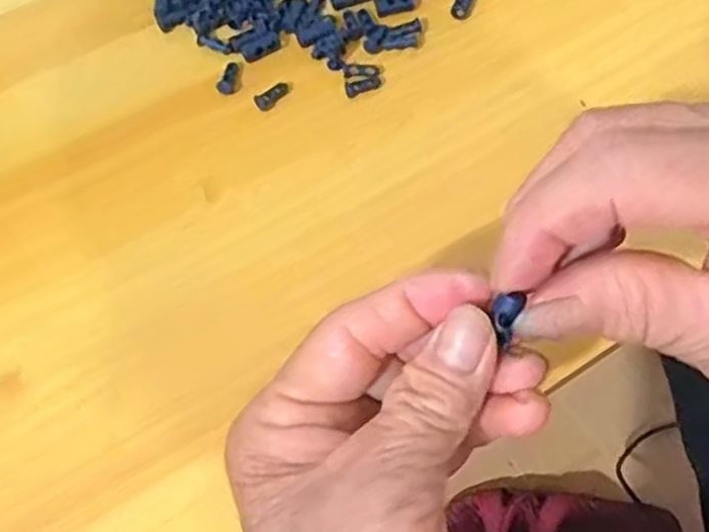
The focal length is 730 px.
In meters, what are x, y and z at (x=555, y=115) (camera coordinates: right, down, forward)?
(0.089, -0.066, 0.317)

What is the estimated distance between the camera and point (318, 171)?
1.010 ft

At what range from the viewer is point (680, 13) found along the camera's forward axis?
1.126 ft

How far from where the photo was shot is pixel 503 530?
0.663 m

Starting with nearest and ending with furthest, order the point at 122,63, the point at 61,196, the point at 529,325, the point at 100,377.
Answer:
the point at 529,325 → the point at 100,377 → the point at 61,196 → the point at 122,63

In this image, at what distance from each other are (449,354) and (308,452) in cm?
4.6

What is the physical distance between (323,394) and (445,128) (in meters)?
0.156

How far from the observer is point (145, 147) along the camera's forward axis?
31.9 centimetres

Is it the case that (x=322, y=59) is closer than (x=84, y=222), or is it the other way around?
(x=84, y=222)

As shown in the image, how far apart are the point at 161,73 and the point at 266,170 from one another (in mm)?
76

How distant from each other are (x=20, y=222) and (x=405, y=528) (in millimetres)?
213

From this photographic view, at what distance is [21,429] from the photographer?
264mm

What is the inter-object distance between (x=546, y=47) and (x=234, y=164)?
0.506 feet

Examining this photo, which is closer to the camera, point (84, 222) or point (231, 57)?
point (84, 222)

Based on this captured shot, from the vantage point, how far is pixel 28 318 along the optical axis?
11.07 inches

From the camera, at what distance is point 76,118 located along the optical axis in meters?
0.329

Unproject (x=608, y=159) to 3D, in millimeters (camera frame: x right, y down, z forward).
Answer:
(57, -24, 162)

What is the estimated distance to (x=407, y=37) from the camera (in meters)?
0.340

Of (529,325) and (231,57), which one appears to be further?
(231,57)

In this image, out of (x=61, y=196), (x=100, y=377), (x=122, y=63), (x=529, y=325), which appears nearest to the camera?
(x=529, y=325)

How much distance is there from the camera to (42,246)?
0.295 meters

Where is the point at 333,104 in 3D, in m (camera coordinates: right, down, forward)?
(-0.009, -0.072, 0.324)

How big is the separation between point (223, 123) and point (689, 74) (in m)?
0.215
